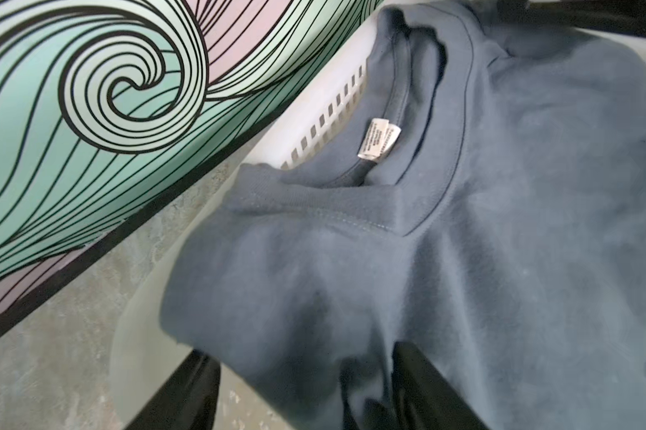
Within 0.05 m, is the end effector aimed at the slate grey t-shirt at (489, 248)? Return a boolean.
False
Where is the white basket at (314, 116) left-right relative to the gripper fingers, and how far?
I'd say 0.005 m to the right.
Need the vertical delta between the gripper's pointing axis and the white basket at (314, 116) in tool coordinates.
Go 0.048 m up.
